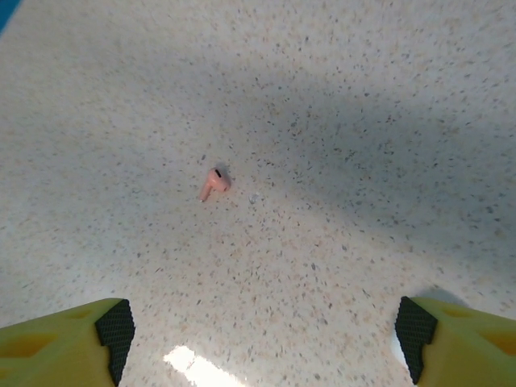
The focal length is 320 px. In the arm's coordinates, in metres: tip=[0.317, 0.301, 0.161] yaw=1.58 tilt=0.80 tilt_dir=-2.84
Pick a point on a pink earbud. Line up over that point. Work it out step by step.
Pink earbud: pixel (219, 181)
Spot straight below the gripper: (322, 302)
Error right in the picture ≈ -0.076 m
Error up in the picture ≈ 0.096 m
Picture right, in the arm's axes = (cos(yaw), sin(yaw)) = (cos(1.58), sin(1.58)) = (-0.009, 1.000)
Picture up, in the arm's axes = (-sin(yaw), cos(yaw)) = (-1.000, -0.009)
Move = error right × picture right + error up × picture up = -0.076 × (-0.009, 1.000) + 0.096 × (-1.000, -0.009) = (-0.095, -0.077) m
Target = tip + move = (0.317, 0.301) + (-0.095, -0.077) = (0.222, 0.224) m
Length of the move = √((-0.095)² + (-0.077)²) = 0.122 m
Lined up already (within 0.02 m)? 0.122 ≥ 0.02, so no
